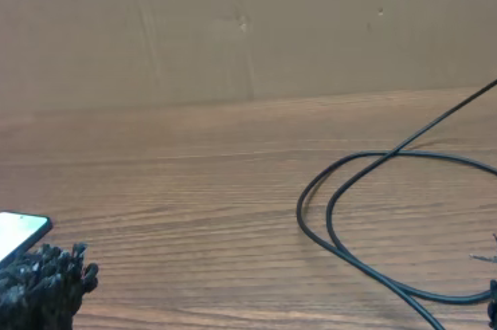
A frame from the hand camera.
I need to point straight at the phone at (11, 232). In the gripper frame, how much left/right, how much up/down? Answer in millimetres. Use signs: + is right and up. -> [-270, -205]
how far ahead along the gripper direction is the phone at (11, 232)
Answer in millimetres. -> 252
